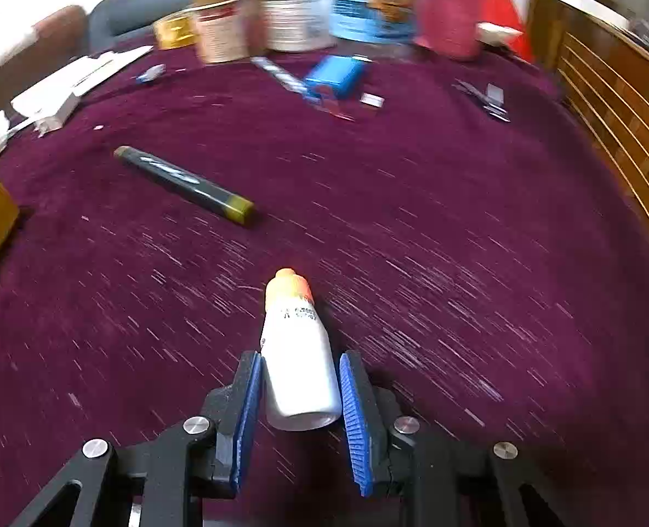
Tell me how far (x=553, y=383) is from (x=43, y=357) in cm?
27.9

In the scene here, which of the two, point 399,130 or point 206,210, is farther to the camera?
point 399,130

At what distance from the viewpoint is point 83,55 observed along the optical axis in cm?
111.1

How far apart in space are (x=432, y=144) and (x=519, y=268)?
11.3cm

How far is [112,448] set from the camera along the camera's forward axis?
2.38 inches

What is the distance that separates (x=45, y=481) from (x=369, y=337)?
188 millimetres

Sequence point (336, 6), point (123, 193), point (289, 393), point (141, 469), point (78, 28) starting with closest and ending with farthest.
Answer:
1. point (141, 469)
2. point (289, 393)
3. point (123, 193)
4. point (336, 6)
5. point (78, 28)

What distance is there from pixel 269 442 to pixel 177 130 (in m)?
0.259

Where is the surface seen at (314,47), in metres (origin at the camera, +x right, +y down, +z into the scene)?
(-0.006, -0.259, 0.345)

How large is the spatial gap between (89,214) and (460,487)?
0.888 ft

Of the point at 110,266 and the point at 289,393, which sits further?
the point at 110,266

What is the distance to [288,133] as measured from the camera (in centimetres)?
24.2

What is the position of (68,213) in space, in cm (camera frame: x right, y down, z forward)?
(-20.2, -4.2, 21.0)

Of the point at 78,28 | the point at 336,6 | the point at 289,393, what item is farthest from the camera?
the point at 78,28

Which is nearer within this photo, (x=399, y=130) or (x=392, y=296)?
(x=392, y=296)

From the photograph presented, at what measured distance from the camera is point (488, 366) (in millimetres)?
139

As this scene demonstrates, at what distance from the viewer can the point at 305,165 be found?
0.219 metres

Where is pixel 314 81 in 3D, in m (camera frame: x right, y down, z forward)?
(-0.006, -0.160, 0.267)

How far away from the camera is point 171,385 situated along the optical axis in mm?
137

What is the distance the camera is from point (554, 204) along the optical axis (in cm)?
18.7

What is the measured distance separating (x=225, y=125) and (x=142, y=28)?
1460mm

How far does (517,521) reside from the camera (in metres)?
0.044

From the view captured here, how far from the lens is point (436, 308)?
15.7 centimetres
